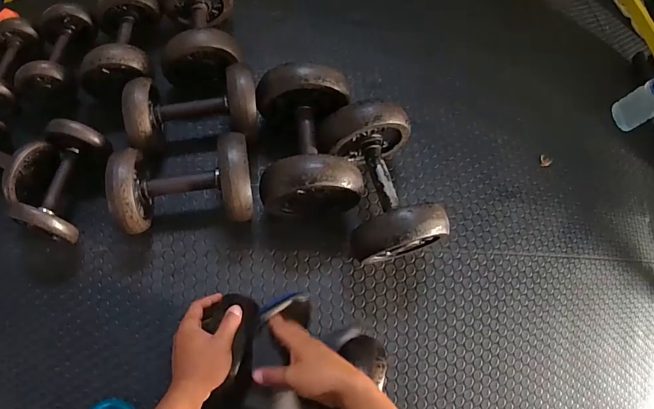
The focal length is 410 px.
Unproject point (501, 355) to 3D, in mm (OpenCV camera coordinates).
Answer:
(344, 261, 689)

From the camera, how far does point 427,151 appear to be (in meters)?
0.798

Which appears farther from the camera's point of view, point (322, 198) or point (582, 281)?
point (582, 281)

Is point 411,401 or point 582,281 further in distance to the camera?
point 582,281

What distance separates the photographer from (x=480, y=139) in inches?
32.82

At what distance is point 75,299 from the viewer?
60.4 cm

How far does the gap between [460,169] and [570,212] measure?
302mm

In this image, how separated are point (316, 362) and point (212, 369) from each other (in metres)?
0.126

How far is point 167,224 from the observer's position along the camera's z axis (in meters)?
0.684

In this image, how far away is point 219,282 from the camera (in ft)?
2.140

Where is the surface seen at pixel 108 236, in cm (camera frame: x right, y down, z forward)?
(-38.4, 4.6, 65.0)

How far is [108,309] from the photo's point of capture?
0.607 m

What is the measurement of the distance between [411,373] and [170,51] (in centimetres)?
70.1

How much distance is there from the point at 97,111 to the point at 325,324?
2.044 feet

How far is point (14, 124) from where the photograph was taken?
67.0cm

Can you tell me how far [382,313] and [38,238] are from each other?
2.171ft

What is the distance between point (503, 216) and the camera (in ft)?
2.568

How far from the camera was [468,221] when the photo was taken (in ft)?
2.509

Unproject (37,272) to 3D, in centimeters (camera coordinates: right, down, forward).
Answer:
(-52.8, 10.7, 60.4)

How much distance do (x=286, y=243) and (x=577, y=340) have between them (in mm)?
658
